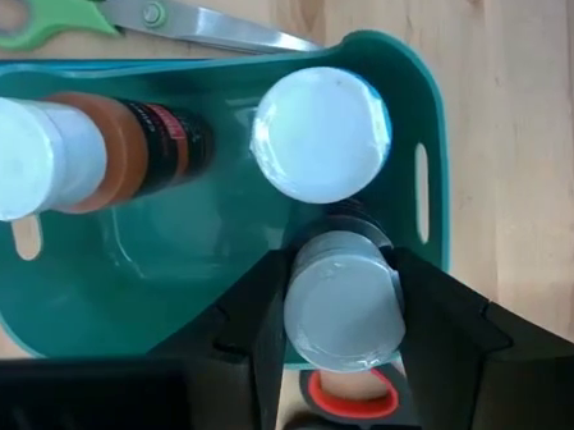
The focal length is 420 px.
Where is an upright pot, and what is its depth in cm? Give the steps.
Pixel: (320, 136)
Edges: (259, 165), (384, 103)
Apparent size = √((384 − 259)² + (165 − 103)²) = 140 px
Physical size ≈ 2.7 cm
Distance from the camera = focal length × physical size ÷ apparent size = 420 × 2.7 ÷ 140 = 8.1 cm
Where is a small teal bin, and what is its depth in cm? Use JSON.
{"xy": [435, 127], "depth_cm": 12.2}
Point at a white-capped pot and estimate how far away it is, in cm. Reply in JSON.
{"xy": [339, 298], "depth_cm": 8.7}
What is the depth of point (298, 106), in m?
0.078
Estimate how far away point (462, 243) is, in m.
0.183
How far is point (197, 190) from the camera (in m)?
0.187
